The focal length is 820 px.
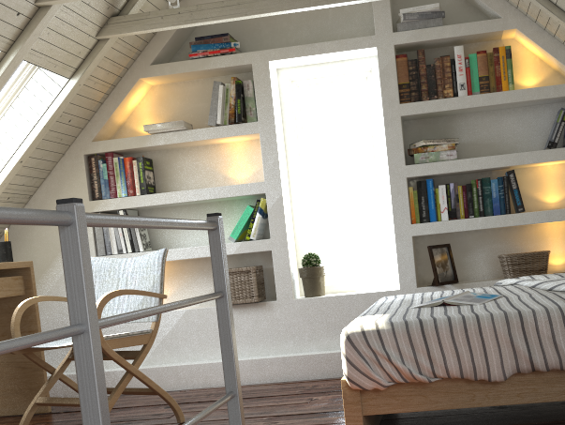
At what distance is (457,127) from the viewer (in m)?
4.66

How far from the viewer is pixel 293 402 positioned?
12.7ft

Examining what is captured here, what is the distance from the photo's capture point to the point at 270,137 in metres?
4.67

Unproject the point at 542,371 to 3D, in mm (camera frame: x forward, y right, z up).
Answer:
(2604, 848, -518)

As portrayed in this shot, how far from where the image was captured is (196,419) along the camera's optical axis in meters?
1.73

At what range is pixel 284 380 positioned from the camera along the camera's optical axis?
4542 mm

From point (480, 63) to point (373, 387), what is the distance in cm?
240

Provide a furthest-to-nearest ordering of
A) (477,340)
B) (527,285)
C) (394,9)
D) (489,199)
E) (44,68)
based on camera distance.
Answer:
1. (394,9)
2. (489,199)
3. (44,68)
4. (527,285)
5. (477,340)

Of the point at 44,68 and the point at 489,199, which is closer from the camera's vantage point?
the point at 44,68

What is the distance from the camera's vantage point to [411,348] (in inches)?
104

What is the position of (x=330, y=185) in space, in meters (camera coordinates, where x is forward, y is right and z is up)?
(4.96, 0.29, 0.16)

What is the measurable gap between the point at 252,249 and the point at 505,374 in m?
2.30

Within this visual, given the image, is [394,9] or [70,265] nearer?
[70,265]

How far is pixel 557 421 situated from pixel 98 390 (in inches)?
82.8

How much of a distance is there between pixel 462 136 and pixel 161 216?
1.82m

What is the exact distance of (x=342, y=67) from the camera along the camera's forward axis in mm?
4805

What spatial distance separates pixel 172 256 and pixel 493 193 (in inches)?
72.2

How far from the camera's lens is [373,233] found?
4.90m

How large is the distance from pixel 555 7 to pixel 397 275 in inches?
65.4

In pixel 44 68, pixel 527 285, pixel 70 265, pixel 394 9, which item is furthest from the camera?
pixel 394 9

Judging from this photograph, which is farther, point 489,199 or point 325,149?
point 325,149

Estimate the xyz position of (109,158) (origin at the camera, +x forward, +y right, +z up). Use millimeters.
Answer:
(4888, -988, 302)

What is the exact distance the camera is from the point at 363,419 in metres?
2.71
